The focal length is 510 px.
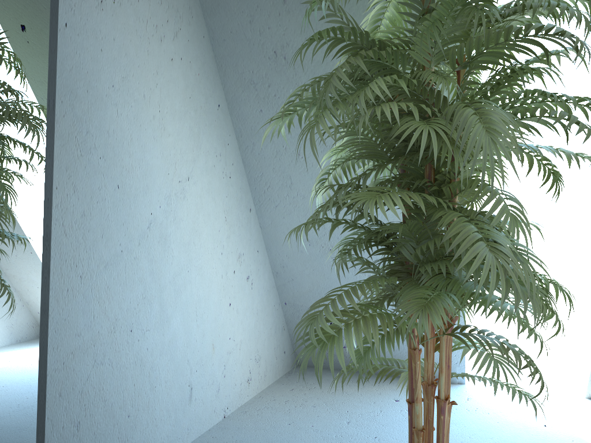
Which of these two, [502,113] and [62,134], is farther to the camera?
[62,134]

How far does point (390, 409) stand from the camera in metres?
2.72

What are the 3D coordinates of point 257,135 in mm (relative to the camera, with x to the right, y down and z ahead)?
(-190, -434, 2576)

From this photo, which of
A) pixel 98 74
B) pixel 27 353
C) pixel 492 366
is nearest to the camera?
pixel 27 353

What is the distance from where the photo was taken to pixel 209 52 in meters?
2.35

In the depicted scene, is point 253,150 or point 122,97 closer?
point 122,97

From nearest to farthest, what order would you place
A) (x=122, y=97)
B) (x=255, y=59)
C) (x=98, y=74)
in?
(x=98, y=74)
(x=122, y=97)
(x=255, y=59)

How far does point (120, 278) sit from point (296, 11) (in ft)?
4.28

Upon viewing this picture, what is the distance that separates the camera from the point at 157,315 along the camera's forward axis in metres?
2.00

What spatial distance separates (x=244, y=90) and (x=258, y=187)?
543 mm

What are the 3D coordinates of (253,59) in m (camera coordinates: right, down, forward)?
(-0.19, -0.74, 2.34)

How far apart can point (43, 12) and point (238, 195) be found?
1341 millimetres

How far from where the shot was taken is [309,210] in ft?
9.06

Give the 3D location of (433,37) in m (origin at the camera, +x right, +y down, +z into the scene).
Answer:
(0.38, -0.50, 1.40)

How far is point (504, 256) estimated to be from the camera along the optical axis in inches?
40.7

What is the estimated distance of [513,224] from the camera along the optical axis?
1.18 metres

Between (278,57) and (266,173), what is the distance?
2.07ft

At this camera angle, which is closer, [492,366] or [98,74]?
[98,74]

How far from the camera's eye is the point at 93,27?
1.64 meters

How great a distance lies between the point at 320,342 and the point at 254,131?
1.59 meters

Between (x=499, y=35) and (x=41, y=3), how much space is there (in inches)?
49.7

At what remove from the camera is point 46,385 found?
1.48 m

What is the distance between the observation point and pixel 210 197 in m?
2.38
